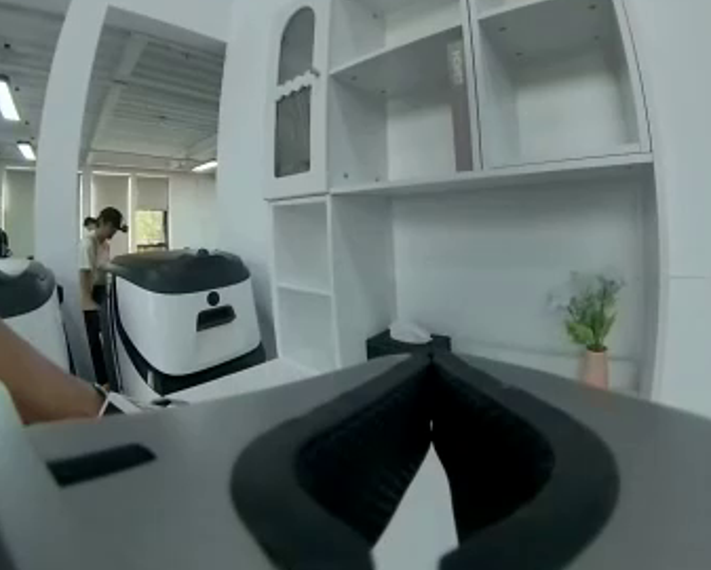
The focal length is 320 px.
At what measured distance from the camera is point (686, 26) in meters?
0.280

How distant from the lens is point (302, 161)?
2.671ft

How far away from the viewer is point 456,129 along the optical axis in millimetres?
516

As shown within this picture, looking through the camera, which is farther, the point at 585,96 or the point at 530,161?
the point at 585,96

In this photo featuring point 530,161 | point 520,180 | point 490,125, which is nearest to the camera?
point 530,161

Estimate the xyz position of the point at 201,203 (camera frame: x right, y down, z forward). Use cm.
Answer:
(-310.7, -147.0, 615.5)

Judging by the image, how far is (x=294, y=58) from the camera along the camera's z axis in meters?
0.791

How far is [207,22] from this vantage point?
158.4 centimetres

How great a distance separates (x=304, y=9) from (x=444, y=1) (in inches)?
16.60

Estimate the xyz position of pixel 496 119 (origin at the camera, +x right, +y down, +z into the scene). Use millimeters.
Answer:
(260, -307, 501)

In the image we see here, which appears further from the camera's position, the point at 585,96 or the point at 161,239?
the point at 161,239

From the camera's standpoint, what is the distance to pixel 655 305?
380 millimetres

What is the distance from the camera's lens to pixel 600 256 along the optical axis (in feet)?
1.857

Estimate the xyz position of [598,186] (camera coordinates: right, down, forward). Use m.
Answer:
(0.516, -0.190, 0.532)

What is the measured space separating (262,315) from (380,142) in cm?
102.7

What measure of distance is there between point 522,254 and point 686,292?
1.256ft

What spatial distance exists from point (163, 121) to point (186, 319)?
3.612 meters

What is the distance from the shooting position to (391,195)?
873 mm

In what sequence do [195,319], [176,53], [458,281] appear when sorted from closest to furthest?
[458,281], [195,319], [176,53]

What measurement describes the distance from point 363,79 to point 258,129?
2.892 feet

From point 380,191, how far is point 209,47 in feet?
6.523

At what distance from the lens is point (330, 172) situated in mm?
760

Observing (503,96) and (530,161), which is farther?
(503,96)
